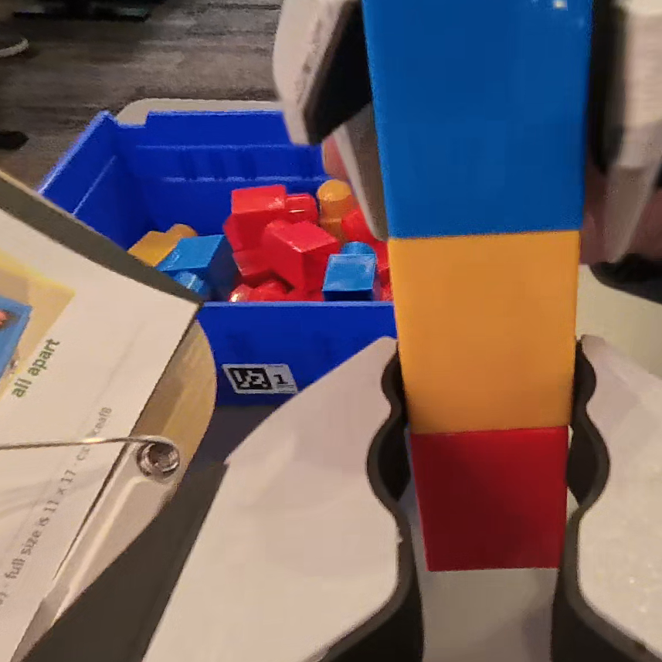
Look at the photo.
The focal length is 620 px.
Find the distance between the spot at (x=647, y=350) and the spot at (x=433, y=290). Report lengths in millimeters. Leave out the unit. 369
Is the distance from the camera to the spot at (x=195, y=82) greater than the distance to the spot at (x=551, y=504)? Yes.
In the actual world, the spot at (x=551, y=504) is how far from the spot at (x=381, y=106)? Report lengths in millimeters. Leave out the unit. 80
